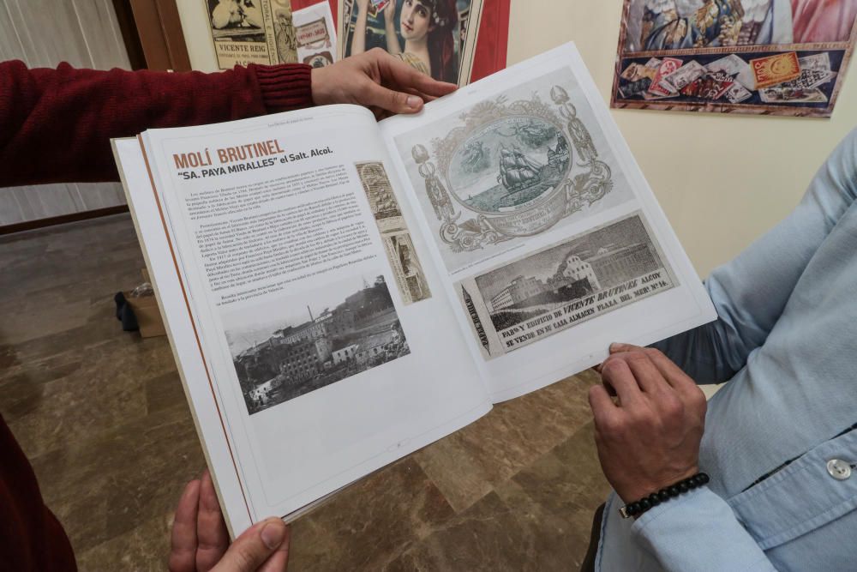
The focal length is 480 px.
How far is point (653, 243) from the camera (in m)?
0.429
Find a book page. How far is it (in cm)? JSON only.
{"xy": [301, 304], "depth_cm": 36.3}
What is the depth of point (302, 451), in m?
0.346
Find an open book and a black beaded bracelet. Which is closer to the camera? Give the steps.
Open book: pixel (397, 272), depth ≈ 39.9 cm
Black beaded bracelet: pixel (663, 495), depth ≈ 35.4 cm
Comparison: 35.4 < 39.9
Answer: black beaded bracelet
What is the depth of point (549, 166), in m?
0.449
